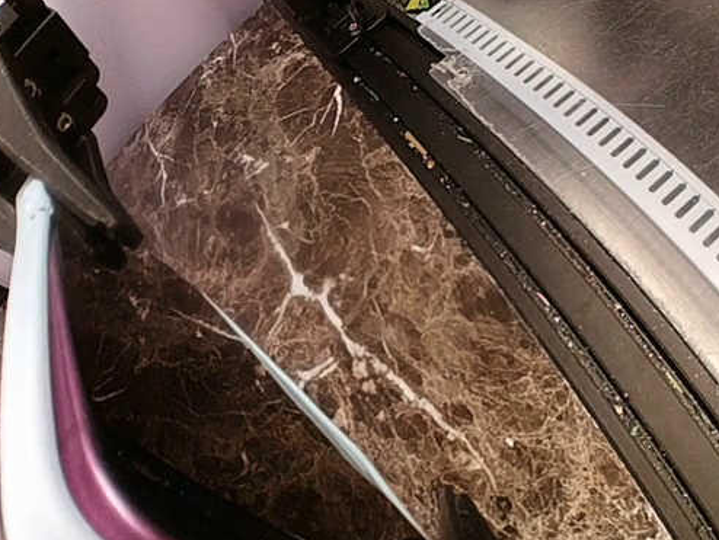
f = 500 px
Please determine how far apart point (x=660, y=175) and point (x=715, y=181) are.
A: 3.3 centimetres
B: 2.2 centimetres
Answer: A: 3.3 centimetres
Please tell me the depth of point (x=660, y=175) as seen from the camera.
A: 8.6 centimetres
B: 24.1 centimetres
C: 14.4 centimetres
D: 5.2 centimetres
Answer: B: 24.1 centimetres
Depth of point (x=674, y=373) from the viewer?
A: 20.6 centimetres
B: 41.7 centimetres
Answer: A: 20.6 centimetres
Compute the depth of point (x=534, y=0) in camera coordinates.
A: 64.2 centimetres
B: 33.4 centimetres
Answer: B: 33.4 centimetres
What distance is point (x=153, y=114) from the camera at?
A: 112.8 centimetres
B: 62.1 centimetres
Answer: B: 62.1 centimetres
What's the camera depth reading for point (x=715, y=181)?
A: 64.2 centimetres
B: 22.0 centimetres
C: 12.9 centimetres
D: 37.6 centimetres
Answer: B: 22.0 centimetres
